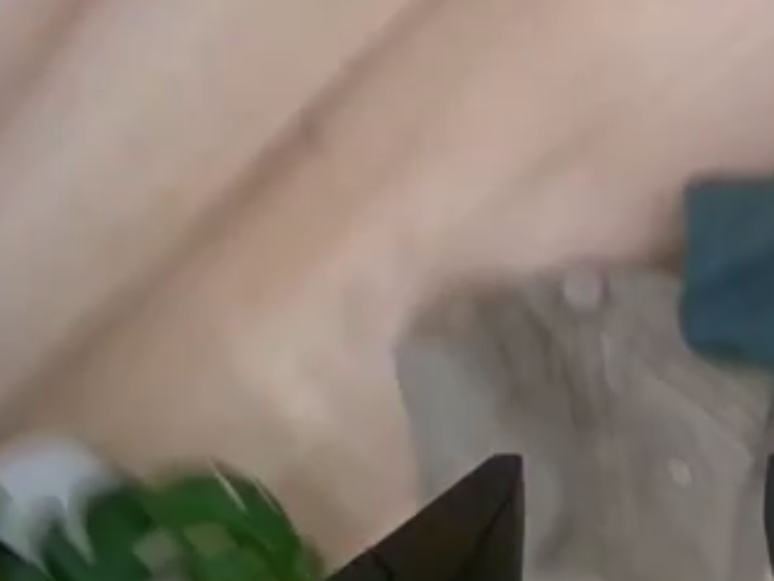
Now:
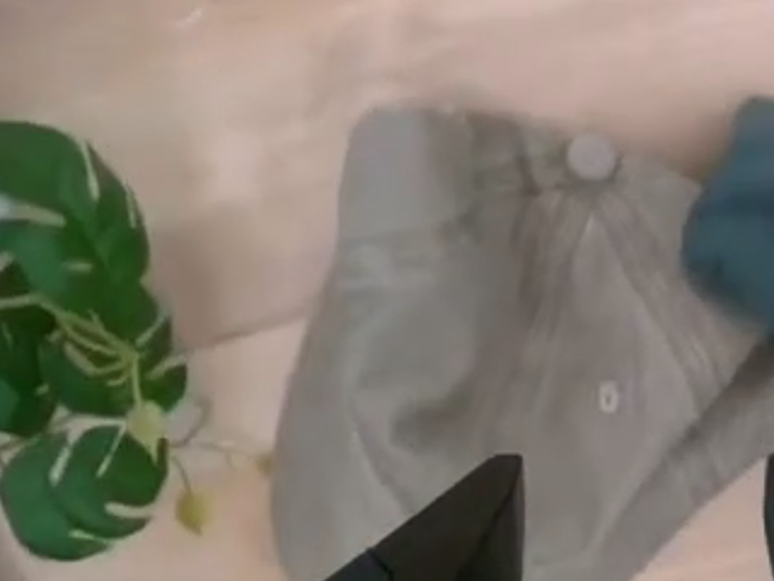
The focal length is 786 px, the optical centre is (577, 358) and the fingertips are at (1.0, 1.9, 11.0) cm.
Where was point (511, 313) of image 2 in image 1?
[574, 435]
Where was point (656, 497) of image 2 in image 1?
[748, 532]
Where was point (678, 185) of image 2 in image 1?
[660, 281]
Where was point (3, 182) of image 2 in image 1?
[167, 519]
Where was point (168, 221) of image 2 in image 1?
[281, 473]
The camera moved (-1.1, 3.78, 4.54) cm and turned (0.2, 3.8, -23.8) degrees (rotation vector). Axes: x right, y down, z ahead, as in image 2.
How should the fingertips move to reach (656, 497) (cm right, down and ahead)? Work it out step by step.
Same point in image 1: (748, 532)
Lens distortion: small
With the camera's turn undone = (748, 532) rotated by (-0.2, -3.8, 23.8) degrees = (612, 576)
Disparity in y = 576 - 497 = 79 px
Pixels from centre = 576 - 358 = 218 px
Depth = (focal length * move down - pixels from centre * move ahead) / disparity = (786 * 3.78 - 218 * 4.54) / 79 = (2971.08 - 989.72) / 79 = 1981.36 / 79 = 25.1 cm
Right of the camera = (x - centre x) * depth / focal length = (656 - 577) * 25.1 / 786 = 2.5 cm
Down from the camera = (y - centre y) * depth / focal length = (497 - 358) * 25.1 / 786 = 4.4 cm
Offset = (right, down, depth) - fingertips = (2.5, 4.4, 25.1) - (1.0, 1.9, 11.0) = (1.5, 2.5, 14.1) cm
Between the fingers? no
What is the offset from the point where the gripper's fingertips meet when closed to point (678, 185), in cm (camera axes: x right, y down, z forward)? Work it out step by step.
Same point in image 1: (660, 281)
Lens distortion: small
With the camera's turn undone = (660, 281) rotated by (-0.2, -3.8, 23.8) degrees = (632, 313)
Disparity in y = 313 - 185 = 128 px
Pixels from centre = 313 - 358 = -45 px
Depth = (focal length * move down - pixels from centre * move ahead) / disparity = (786 * 3.78 - (-45) * 4.54) / 128 = (2971.08 - (-204.3)) / 128 = 3175.38 / 128 = 24.8 cm
Right of the camera = (x - centre x) * depth / focal length = (678 - 577) * 24.8 / 786 = 3.2 cm
Down from the camera = (y - centre y) * depth / focal length = (185 - 358) * 24.8 / 786 = -5.5 cm
Offset = (right, down, depth) - fingertips = (3.2, -5.5, 24.8) - (1.0, 1.9, 11.0) = (2.2, -7.4, 13.8) cm
Between the fingers? no
